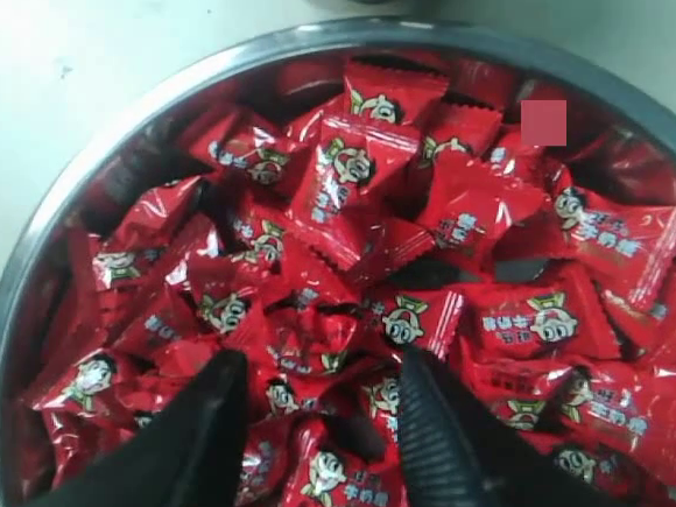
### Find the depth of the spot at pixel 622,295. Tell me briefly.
About 16.2 cm.

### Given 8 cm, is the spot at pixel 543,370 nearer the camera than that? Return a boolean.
false

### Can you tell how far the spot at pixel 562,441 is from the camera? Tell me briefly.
It's 16.9 cm away.

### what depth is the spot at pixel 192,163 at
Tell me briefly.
That's 18.1 cm.

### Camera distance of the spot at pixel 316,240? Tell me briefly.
Roughly 16.4 cm.

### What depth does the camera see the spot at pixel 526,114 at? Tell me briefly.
It's roughly 16.6 cm from the lens.

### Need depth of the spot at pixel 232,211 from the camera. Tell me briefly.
The camera is 18.5 cm from the spot at pixel 232,211.

